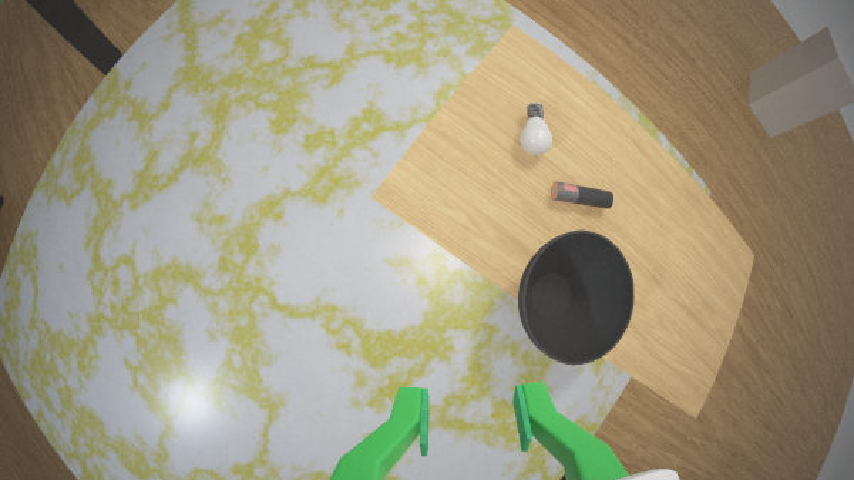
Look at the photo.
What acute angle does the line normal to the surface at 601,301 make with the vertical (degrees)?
57°
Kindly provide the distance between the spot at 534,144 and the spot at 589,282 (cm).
13.8 cm
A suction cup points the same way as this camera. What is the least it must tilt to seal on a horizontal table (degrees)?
9°
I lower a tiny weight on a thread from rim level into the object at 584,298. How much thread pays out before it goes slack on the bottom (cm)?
5.5 cm
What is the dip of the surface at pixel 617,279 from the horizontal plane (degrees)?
72°
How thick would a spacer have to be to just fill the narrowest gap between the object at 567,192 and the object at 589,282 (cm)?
4.7 cm
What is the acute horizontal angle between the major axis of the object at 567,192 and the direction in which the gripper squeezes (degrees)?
6°
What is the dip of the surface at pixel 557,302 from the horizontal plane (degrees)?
0°
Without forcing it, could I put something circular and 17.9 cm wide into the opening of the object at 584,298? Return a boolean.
false
